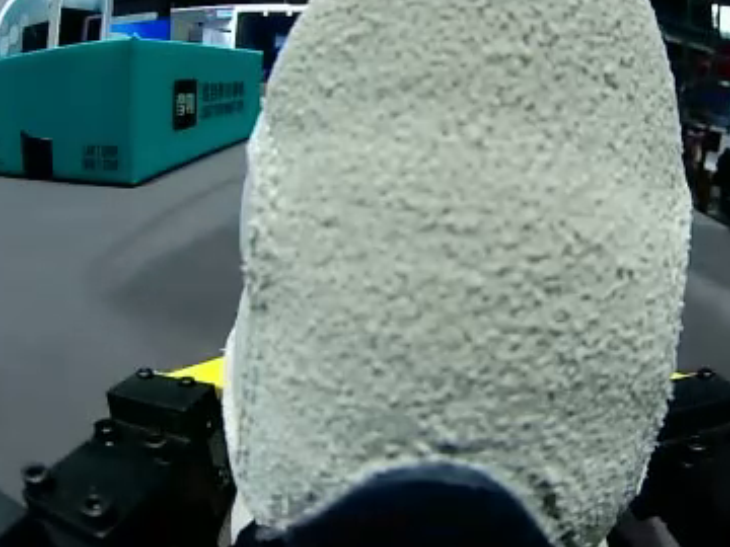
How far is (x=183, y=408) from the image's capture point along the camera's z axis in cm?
7.6

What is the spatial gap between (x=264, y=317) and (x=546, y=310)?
35mm

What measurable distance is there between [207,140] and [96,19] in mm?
6064

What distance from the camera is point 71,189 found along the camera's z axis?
1.166 ft

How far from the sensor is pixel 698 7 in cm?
174.3

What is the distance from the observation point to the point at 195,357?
0.163 meters

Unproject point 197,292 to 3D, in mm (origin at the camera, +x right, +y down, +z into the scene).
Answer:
(-86, 12, 210)

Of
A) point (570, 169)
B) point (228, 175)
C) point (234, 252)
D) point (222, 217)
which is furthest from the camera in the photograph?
point (228, 175)

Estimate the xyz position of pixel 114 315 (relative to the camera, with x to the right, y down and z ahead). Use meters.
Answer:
(-0.122, 0.025, 0.183)

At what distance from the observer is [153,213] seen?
1.030 feet

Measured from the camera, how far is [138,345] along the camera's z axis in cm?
16.5

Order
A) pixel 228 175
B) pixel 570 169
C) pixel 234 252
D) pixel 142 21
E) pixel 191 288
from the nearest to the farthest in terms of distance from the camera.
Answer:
pixel 570 169, pixel 191 288, pixel 234 252, pixel 228 175, pixel 142 21

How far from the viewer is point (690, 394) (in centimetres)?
6.7

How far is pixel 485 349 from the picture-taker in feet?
0.159

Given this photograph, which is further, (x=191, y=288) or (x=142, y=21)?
(x=142, y=21)

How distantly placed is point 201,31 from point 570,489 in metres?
6.133

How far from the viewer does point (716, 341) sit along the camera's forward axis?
164 mm

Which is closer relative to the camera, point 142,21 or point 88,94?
point 88,94

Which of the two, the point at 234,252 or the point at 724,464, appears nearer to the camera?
the point at 724,464

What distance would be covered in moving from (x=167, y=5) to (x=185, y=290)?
6.160m

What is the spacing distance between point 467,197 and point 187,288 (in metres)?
0.197

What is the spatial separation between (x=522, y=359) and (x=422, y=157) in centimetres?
2.7

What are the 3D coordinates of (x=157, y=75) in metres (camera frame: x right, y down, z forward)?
(-0.219, -0.184, 0.364)
